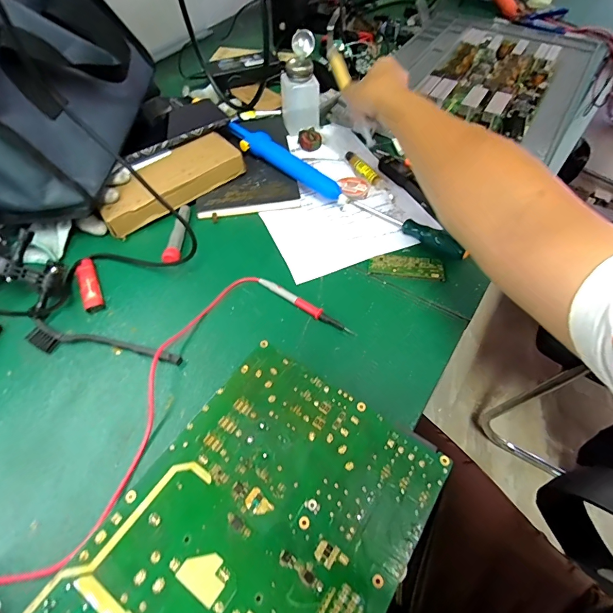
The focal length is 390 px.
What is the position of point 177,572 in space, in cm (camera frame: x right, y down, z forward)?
(-9.0, 18.5, 27.0)

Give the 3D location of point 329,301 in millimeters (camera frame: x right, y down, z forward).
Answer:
(27, -6, 452)

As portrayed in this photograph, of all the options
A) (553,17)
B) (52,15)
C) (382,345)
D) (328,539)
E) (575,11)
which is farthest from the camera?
(575,11)

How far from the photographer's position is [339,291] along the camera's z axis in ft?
1.501

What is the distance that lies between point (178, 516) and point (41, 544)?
121 mm

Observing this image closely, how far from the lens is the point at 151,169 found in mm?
541

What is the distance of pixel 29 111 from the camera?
1.355 feet

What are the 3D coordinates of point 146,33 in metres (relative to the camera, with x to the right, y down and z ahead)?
(-0.307, -0.523, 0.745)

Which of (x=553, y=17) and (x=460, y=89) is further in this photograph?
(x=553, y=17)

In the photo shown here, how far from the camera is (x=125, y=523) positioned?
11.31 inches

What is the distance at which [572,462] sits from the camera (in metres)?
1.064

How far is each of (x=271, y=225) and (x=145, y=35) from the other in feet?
1.764

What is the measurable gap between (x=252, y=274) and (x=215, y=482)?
0.249m

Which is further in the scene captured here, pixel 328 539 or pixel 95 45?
pixel 95 45

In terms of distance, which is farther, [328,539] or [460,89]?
[460,89]

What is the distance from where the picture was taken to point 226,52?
31.47 inches

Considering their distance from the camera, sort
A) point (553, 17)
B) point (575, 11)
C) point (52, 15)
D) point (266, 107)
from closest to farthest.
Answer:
point (52, 15), point (266, 107), point (553, 17), point (575, 11)

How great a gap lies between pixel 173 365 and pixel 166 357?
0.036 feet

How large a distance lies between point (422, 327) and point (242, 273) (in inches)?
8.78

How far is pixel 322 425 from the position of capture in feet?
1.085

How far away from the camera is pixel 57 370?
1.311 feet

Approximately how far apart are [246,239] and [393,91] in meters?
0.249

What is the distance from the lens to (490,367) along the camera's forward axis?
1.219 meters
